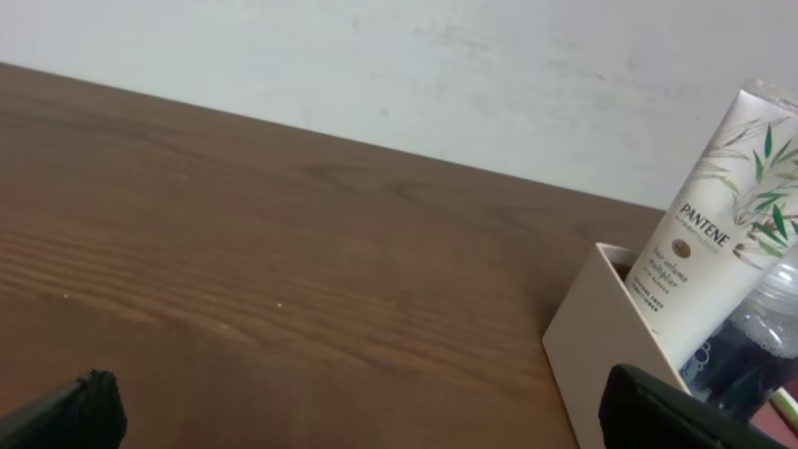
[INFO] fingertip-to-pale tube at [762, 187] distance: 24.6 centimeters
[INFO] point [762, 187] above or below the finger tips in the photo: above
